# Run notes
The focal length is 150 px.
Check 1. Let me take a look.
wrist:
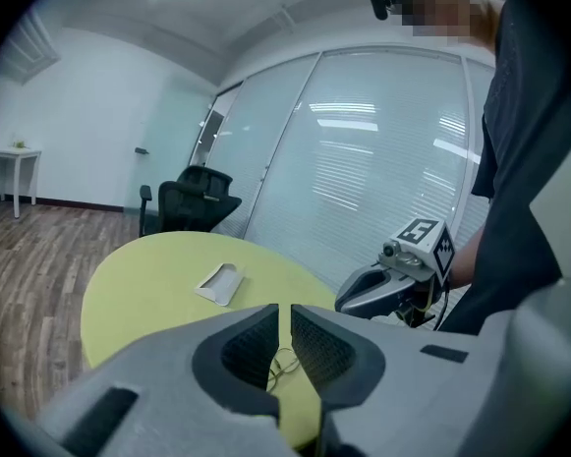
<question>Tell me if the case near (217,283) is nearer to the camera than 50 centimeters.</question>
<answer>Yes</answer>
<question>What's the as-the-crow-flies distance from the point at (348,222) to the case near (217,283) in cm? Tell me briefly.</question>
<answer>~60.3 centimeters</answer>
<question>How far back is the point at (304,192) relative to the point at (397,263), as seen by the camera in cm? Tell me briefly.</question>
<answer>65.0 centimeters.</answer>
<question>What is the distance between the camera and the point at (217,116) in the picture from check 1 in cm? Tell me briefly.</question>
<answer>Estimated at 208.8 centimeters.</answer>
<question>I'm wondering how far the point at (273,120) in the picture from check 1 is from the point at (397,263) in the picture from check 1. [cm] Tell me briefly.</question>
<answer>~127.9 centimeters</answer>
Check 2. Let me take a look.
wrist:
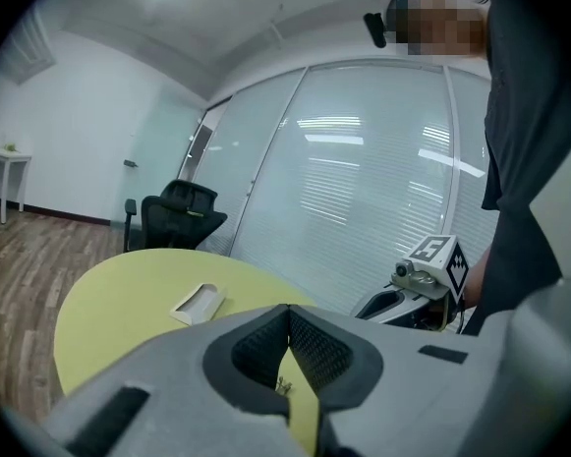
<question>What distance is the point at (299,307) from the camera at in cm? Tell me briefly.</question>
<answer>10.3 centimeters.</answer>
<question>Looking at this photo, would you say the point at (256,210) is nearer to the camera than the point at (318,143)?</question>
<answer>No</answer>
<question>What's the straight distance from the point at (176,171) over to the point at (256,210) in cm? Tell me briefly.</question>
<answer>Straight line: 208.7 centimeters.</answer>
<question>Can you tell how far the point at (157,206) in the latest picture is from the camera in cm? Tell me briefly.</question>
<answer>That's 59.4 centimeters.</answer>
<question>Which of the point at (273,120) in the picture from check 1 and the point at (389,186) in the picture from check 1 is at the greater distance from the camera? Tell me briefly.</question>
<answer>The farther one is the point at (273,120) in the picture from check 1.</answer>
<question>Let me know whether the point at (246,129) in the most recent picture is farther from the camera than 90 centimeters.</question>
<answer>Yes</answer>
